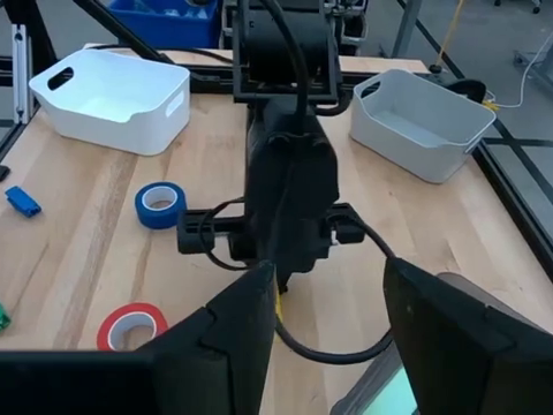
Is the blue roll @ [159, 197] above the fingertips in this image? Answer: yes
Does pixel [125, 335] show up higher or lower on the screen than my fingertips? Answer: lower
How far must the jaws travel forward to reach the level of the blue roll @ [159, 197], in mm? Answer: 356 mm
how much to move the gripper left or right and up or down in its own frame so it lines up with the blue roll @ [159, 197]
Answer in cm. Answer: 18.2 cm to the left, then 9.7 cm down
